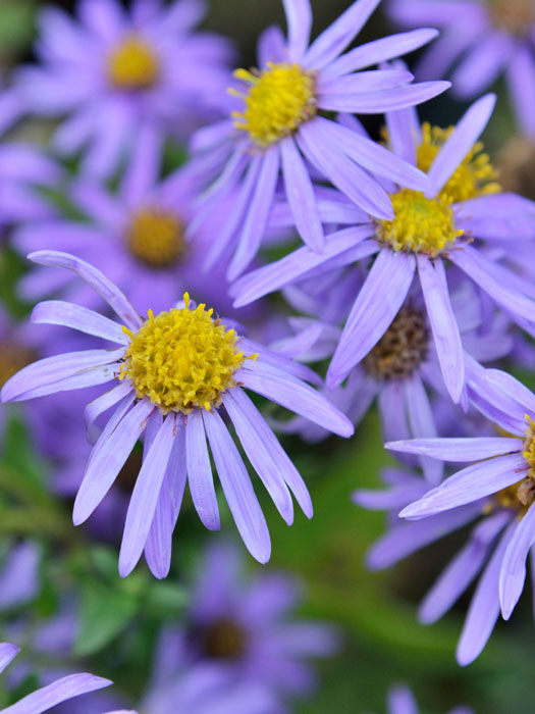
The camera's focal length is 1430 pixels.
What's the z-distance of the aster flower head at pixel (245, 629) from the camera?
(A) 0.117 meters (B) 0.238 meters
(B)
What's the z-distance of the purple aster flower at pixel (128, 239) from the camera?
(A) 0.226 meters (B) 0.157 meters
(A)
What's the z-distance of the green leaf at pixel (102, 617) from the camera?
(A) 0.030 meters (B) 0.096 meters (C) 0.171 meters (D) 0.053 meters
(C)
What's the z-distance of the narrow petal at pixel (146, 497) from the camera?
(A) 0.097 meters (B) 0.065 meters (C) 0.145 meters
(C)
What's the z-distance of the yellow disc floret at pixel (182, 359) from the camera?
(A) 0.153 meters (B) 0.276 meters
(A)
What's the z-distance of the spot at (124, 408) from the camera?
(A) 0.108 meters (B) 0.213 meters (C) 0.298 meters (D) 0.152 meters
(D)
